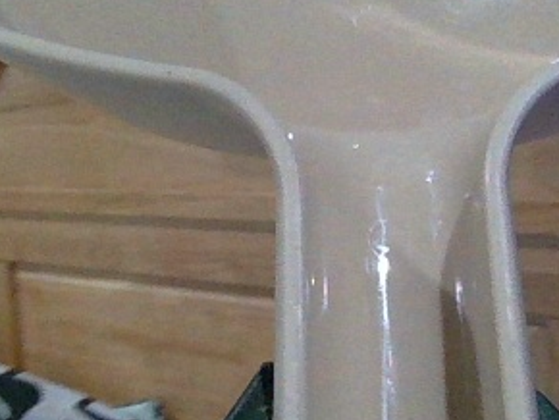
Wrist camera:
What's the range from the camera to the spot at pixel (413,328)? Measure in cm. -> About 10.1 cm
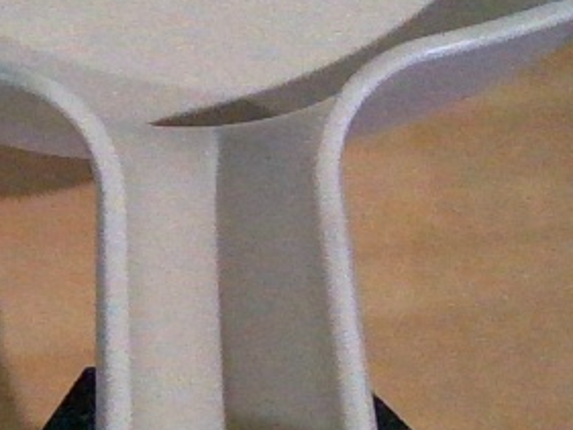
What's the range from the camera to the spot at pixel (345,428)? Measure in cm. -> About 8.0 cm
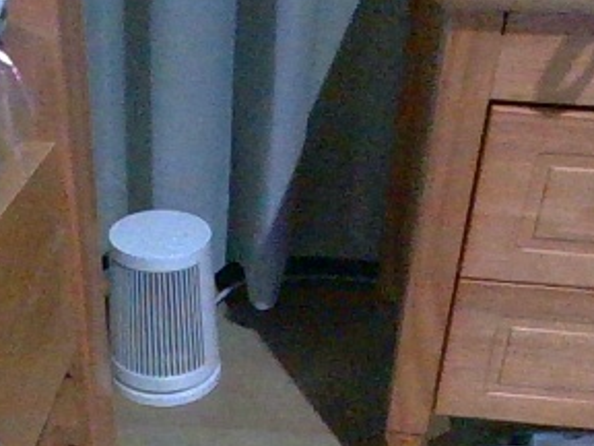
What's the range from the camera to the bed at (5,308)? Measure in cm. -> About 42.6 cm
